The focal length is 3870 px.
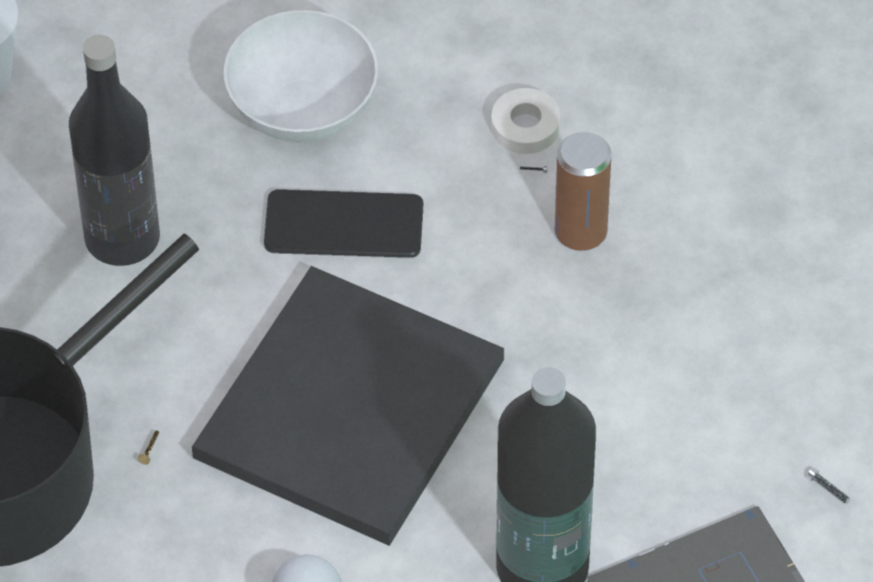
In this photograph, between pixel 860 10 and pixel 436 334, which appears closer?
pixel 436 334

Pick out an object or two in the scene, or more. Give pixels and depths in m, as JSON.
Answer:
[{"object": "box", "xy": [348, 405], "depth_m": 3.722}]

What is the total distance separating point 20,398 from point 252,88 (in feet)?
1.405

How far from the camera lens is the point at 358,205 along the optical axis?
3875 millimetres

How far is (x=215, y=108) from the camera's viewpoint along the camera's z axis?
12.979 ft

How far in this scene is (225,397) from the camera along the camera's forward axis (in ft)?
12.229

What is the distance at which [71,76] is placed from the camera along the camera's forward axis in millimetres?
3981

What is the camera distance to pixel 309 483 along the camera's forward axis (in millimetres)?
3671

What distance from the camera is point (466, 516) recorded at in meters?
3.676

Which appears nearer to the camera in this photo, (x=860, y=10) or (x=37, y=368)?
(x=37, y=368)

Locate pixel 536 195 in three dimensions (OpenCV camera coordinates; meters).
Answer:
(0.100, -0.096, 3.891)

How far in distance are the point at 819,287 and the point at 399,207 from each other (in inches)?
16.76

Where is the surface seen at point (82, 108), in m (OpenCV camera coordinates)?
(-0.337, -0.173, 3.680)

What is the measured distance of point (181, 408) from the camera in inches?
147.52

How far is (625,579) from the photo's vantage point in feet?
11.888

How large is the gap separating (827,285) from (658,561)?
367mm

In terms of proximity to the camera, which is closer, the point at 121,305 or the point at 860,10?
the point at 121,305

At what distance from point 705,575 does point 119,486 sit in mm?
564
